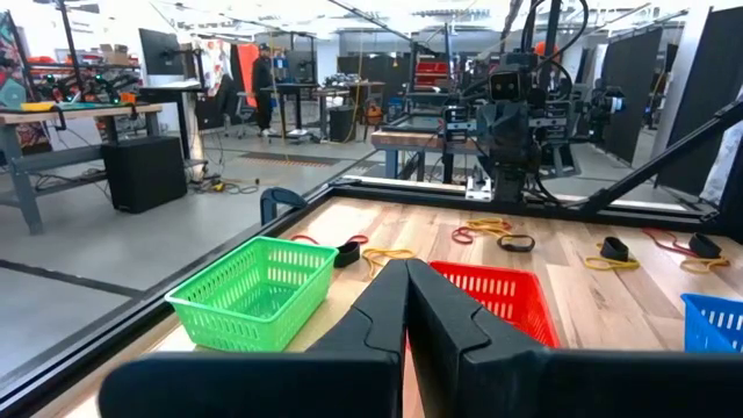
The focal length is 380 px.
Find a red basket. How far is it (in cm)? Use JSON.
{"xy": [502, 288], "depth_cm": 39.7}
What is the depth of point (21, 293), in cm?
200.8
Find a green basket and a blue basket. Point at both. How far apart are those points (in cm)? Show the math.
Green basket: at (249, 300), depth ≈ 43.2 cm
Blue basket: at (713, 330), depth ≈ 29.8 cm
Offset across the image ≈ 41.6 cm
Depth offset = 43.2 - 29.8 = 13.4 cm
Distance = √(offset across the image² + depth offset²) = √(41.6² + 13.4²) = 43.7 cm
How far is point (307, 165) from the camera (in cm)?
479.4
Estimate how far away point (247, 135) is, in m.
5.925
